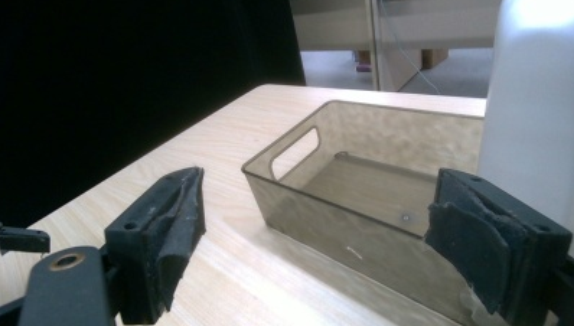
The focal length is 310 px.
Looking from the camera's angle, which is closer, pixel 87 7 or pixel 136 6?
pixel 87 7

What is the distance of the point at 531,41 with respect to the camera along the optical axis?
0.343 ft

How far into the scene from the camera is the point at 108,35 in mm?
1134

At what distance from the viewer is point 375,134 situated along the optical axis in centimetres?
36.7

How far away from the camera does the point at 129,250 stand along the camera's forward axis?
0.065m

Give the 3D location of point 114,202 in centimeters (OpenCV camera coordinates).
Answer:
(-25.4, 5.9, 46.0)

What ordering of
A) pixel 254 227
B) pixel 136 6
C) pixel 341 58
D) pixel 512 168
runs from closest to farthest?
pixel 512 168 → pixel 254 227 → pixel 136 6 → pixel 341 58

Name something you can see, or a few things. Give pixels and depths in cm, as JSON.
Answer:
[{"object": "bottle", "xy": [541, 113], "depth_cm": 11.5}]

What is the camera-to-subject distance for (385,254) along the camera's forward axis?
0.720 ft

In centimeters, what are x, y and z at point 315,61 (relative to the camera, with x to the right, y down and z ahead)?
(25.5, -91.9, 283.1)

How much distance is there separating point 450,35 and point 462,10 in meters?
0.113

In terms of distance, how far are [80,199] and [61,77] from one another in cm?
77.9

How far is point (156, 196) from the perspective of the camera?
0.079 metres

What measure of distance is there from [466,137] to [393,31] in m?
1.497

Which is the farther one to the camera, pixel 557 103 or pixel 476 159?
pixel 476 159

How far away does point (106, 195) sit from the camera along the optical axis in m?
0.485

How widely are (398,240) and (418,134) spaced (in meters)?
0.166

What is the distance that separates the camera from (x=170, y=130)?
4.596ft
